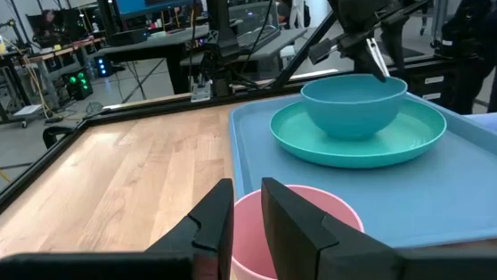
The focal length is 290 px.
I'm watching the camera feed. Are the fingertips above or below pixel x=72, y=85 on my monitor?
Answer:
Below.
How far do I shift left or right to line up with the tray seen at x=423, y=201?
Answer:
21.7 cm right.
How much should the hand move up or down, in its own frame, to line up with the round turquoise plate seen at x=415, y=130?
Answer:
8.3 cm down.
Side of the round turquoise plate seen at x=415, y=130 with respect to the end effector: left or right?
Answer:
Right.
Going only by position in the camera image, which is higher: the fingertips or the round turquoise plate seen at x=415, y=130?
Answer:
The round turquoise plate seen at x=415, y=130.
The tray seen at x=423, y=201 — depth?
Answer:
About 31.6 cm.
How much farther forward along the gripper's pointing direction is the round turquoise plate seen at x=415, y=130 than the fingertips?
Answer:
About 31.6 cm.
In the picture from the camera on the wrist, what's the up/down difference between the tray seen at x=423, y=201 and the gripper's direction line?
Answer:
11.8 cm down.
